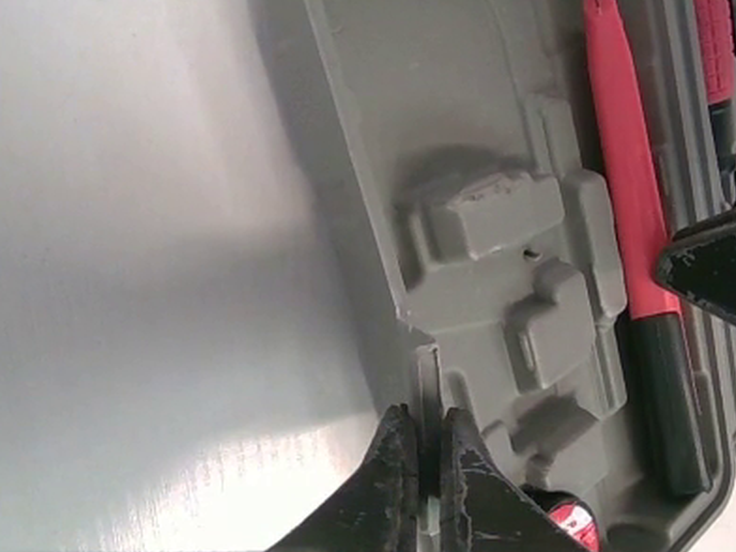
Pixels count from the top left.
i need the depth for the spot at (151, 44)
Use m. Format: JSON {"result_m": 0.146}
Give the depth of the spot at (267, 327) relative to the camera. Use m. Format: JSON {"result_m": 0.161}
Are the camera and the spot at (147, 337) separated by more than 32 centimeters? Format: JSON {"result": false}
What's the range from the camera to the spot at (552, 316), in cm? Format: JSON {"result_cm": 18.9}
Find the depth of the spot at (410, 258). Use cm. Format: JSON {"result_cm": 17.3}
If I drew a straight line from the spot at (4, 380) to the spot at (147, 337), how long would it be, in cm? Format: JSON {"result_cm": 2.6}
